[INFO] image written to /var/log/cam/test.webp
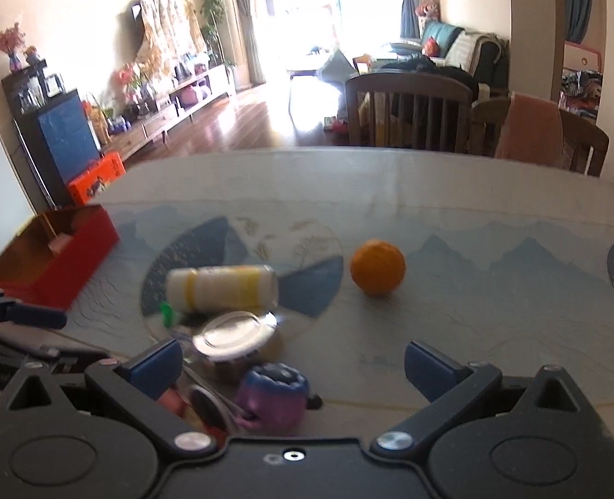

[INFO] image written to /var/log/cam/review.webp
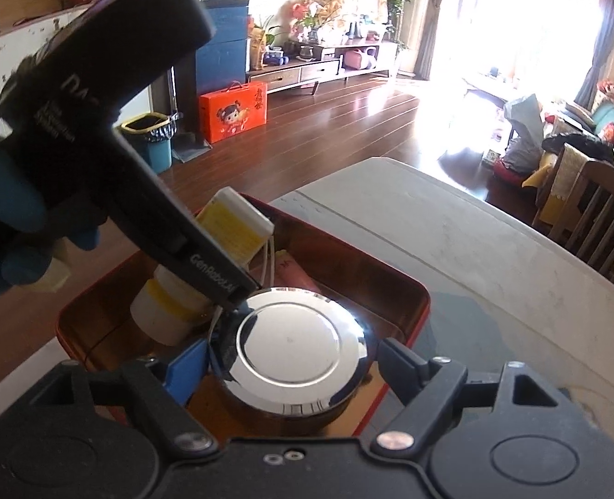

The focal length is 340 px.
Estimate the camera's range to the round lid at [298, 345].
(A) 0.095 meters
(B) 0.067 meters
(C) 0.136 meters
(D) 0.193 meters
C
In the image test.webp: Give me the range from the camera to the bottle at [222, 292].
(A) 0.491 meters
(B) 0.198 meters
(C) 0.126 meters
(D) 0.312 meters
D
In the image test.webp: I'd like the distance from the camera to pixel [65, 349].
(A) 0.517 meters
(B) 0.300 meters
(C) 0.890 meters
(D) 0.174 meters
D
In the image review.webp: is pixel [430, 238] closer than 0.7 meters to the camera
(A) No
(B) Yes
B
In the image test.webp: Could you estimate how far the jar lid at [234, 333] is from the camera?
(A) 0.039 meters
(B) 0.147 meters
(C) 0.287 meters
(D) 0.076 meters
C
